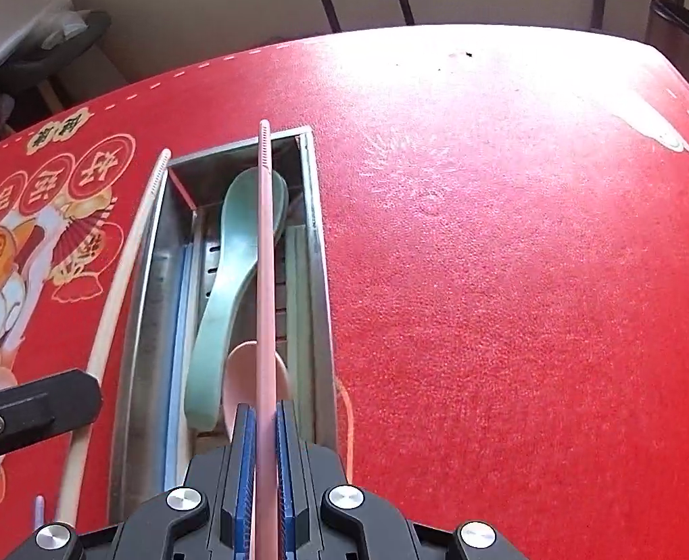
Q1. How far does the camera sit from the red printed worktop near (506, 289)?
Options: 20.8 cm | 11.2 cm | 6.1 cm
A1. 20.8 cm

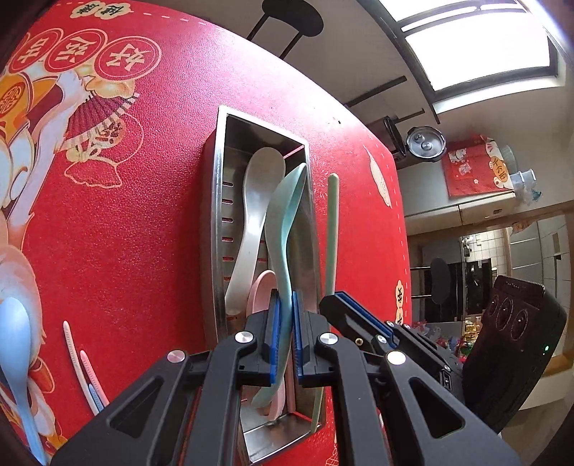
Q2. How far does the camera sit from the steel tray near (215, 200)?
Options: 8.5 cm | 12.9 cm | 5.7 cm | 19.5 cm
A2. 12.9 cm

